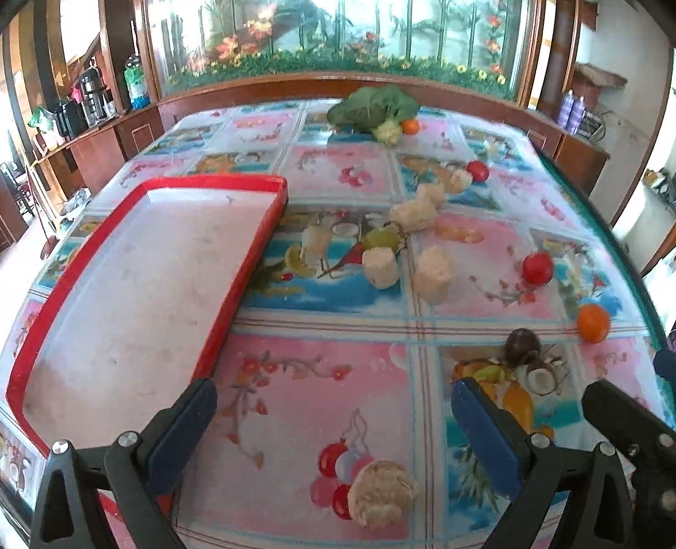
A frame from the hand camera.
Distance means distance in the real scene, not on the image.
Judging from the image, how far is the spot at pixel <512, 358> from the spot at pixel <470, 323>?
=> Roughly 0.042 meters
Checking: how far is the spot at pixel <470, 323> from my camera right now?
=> Roughly 0.188 meters
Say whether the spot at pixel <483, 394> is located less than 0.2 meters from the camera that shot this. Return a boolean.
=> True
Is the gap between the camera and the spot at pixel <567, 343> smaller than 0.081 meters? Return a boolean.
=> False
